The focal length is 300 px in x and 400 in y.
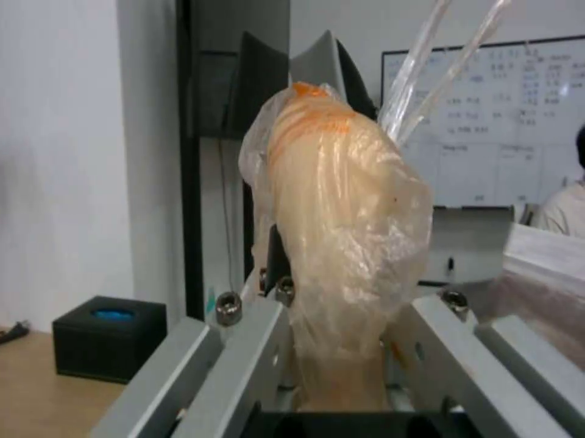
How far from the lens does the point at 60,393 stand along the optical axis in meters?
0.598

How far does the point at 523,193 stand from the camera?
2405mm

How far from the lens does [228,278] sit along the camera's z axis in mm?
1213

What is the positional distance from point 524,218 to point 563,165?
114.2cm

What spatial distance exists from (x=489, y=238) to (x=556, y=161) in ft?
2.156

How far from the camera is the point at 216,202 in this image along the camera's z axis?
1109 millimetres

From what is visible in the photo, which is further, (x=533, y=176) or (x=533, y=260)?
(x=533, y=176)

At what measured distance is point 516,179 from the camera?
7.867 ft

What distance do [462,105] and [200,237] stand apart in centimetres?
236.3

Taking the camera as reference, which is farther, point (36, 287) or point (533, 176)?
point (533, 176)

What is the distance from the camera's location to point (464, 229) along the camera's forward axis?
2610 mm

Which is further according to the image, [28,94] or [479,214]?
[479,214]

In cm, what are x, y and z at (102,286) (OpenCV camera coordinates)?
(-49.8, 12.9, 75.5)

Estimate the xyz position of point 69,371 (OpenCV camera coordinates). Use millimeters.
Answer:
(-496, 251, 640)

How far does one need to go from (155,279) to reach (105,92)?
38.3 cm

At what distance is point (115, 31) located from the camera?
658mm

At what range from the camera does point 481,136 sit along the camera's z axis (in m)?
2.392
